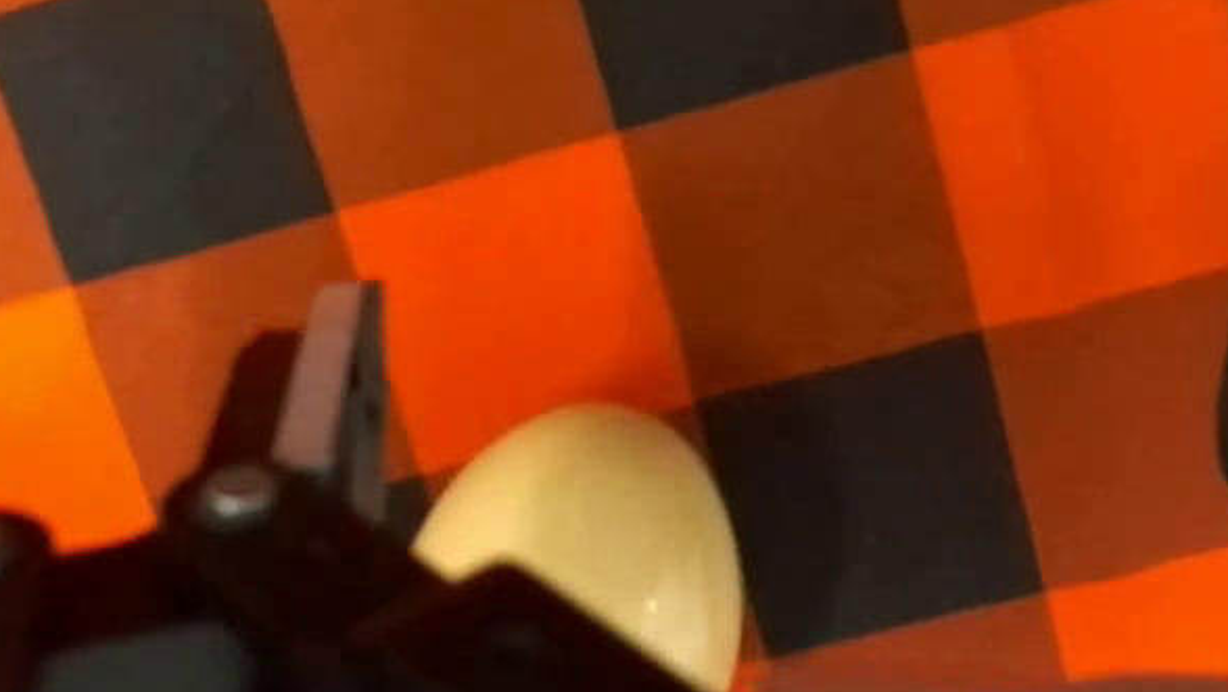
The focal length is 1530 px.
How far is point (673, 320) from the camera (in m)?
0.21
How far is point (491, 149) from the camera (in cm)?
21.1
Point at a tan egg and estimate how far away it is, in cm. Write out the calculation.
Position in the image: (585, 500)
Opposite edges: (473, 462), (740, 584)
Apparent size = √((740 - 473)² + (584 - 462)²) = 294 px
Actual size ≈ 3.7 cm
Depth = focal length × actual size / apparent size = 1530 × 3.7 / 294 = 19.3 cm
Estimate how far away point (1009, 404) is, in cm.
21.5
